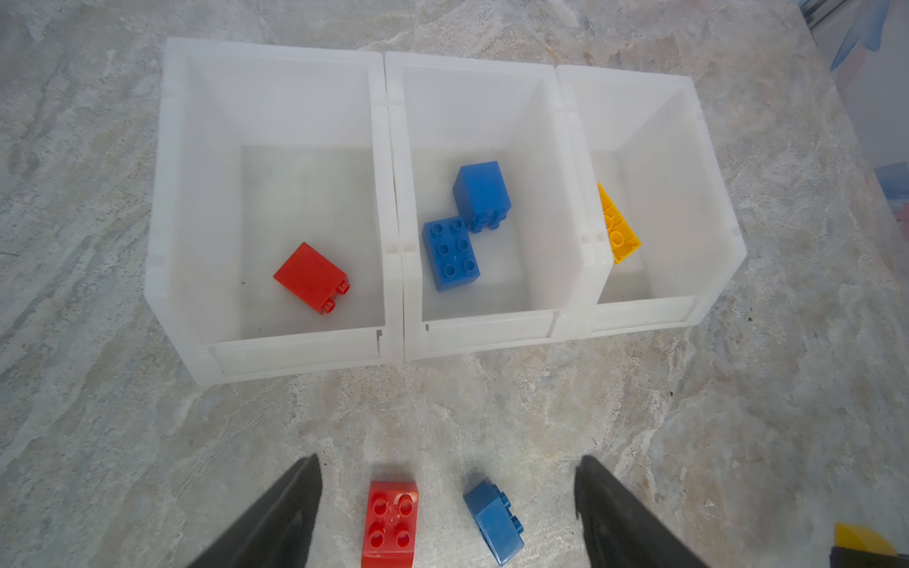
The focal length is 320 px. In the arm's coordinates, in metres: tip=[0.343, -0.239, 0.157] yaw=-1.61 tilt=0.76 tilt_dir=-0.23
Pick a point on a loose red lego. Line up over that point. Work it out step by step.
Loose red lego: at (391, 521)
Spot straight below the gripper: (408, 424)
Gap right in the picture: about -0.010 m
Gap up in the picture: about -0.050 m
Picture right, in the arm's axes = (cos(yaw), sin(yaw)) = (cos(-1.61), sin(-1.61)) = (-0.039, -0.999)
Picture up, in the arm's axes = (-sin(yaw), cos(yaw)) = (0.999, -0.039)
Move = gap right * picture right + gap up * picture up = -0.010 * (-0.039, -0.999) + (-0.050) * (0.999, -0.039) = (-0.050, 0.012) m
Target = tip + move = (0.343, -0.239) + (-0.050, 0.012) = (0.293, -0.227) m
Distance to move = sqrt((-0.050)^2 + 0.012^2) = 0.051 m
Lined up to begin with (within 0.02 m)? 0.051 >= 0.02, so no
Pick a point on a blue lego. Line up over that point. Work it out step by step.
Blue lego: at (494, 523)
Spot straight below the gripper: (408, 424)
Gap right in the picture: about 0.052 m
Gap up in the picture: about -0.052 m
Picture right, in the arm's axes = (cos(yaw), sin(yaw)) = (cos(-1.61), sin(-1.61)) = (-0.039, -0.999)
Picture up, in the arm's axes = (-sin(yaw), cos(yaw)) = (0.999, -0.039)
Move = gap right * picture right + gap up * picture up = 0.052 * (-0.039, -0.999) + (-0.052) * (0.999, -0.039) = (-0.054, -0.050) m
Target = tip + move = (0.343, -0.239) + (-0.054, -0.050) = (0.289, -0.289) m
Distance to move = sqrt((-0.054)^2 + (-0.050)^2) = 0.074 m
Lined up to begin with (within 0.02 m)? 0.074 >= 0.02, so no
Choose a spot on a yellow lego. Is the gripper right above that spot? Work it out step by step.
Yellow lego: at (617, 231)
Spot straight below the gripper: (408, 424)
Gap right in the picture: about 0.180 m
Gap up in the picture: about 0.148 m
Picture right, in the arm's axes = (cos(yaw), sin(yaw)) = (cos(-1.61), sin(-1.61)) = (-0.039, -0.999)
Picture up, in the arm's axes = (-sin(yaw), cos(yaw)) = (0.999, -0.039)
Move = gap right * picture right + gap up * picture up = 0.180 * (-0.039, -0.999) + 0.148 * (0.999, -0.039) = (0.141, -0.186) m
Target = tip + move = (0.343, -0.239) + (0.141, -0.186) = (0.484, -0.425) m
Distance to move = sqrt(0.141^2 + (-0.186)^2) = 0.233 m
Lined up (within 0.02 m)? 0.233 >= 0.02, so no
